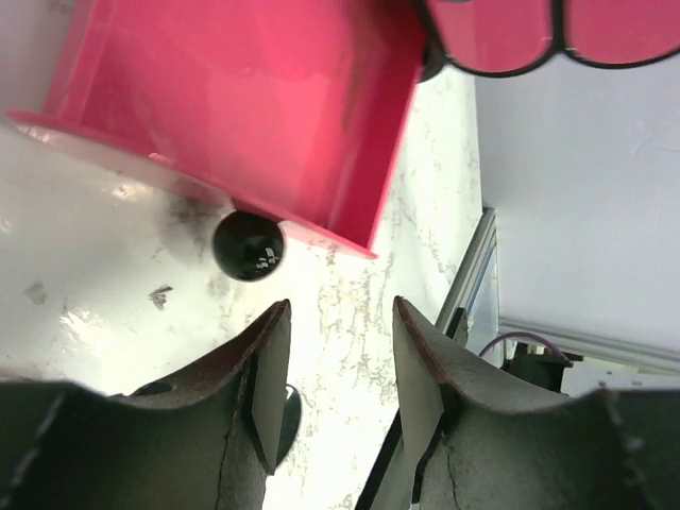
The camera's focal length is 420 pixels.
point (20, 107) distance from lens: 12.1 cm
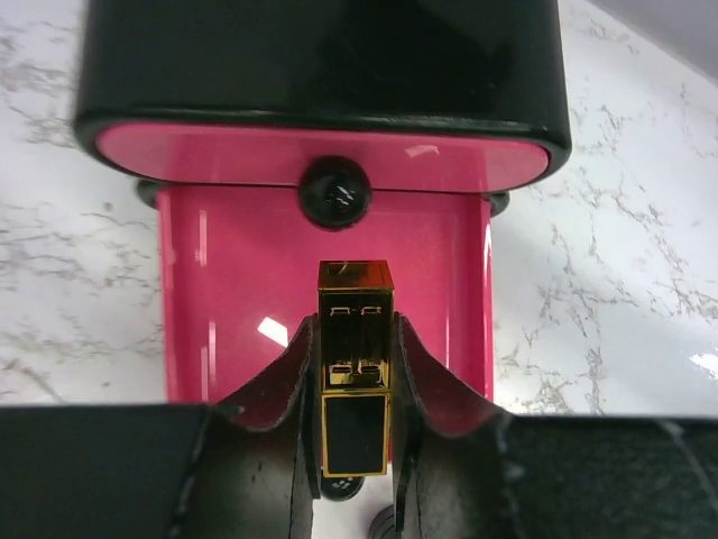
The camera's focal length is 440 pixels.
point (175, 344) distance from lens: 23.1 cm
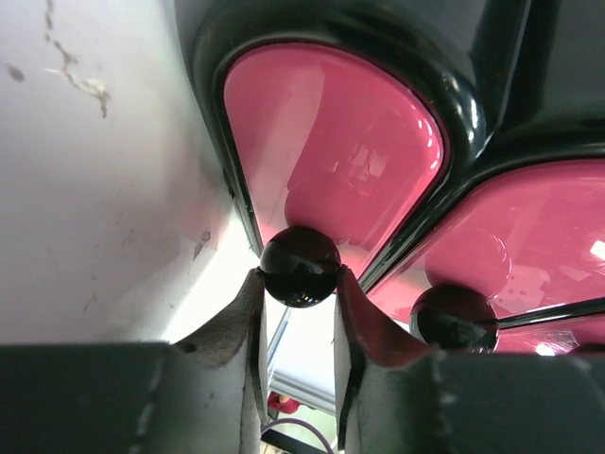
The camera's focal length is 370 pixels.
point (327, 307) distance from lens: 72.1 cm
